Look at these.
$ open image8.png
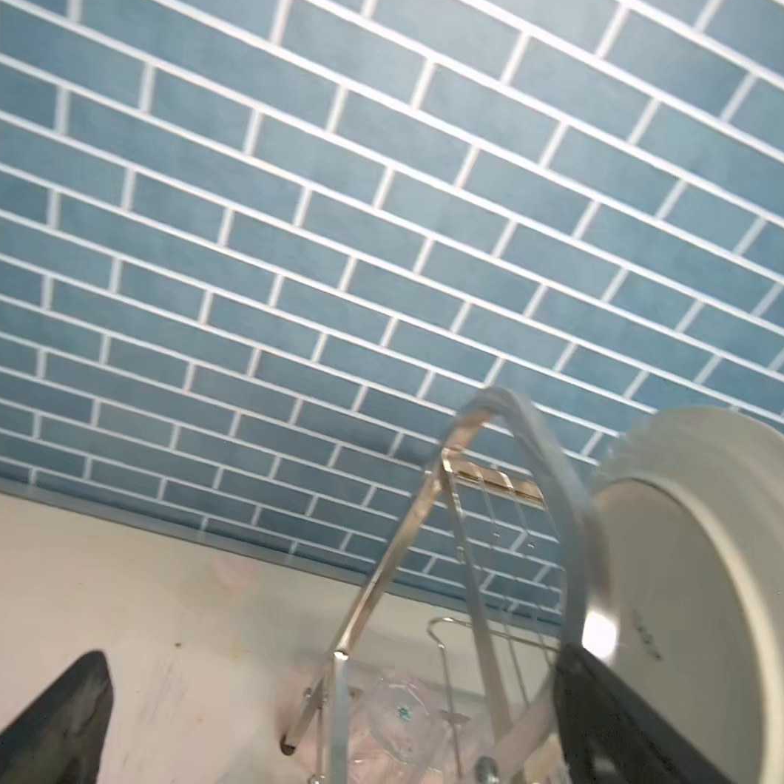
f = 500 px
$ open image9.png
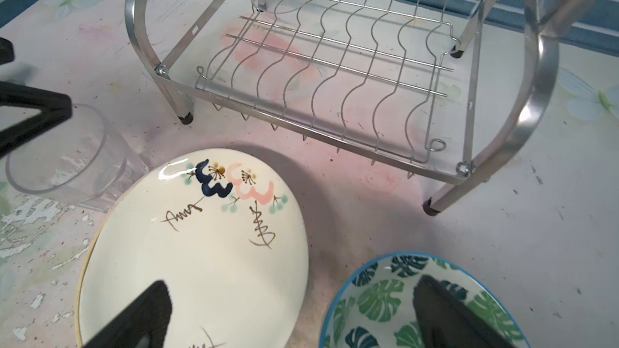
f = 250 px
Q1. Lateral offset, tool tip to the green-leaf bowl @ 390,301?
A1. right: 77 mm

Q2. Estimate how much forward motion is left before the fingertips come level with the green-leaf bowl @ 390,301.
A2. 57 mm

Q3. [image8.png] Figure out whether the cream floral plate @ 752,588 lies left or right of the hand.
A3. right

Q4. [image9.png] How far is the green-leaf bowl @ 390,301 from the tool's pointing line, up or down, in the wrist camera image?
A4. down: 92 mm

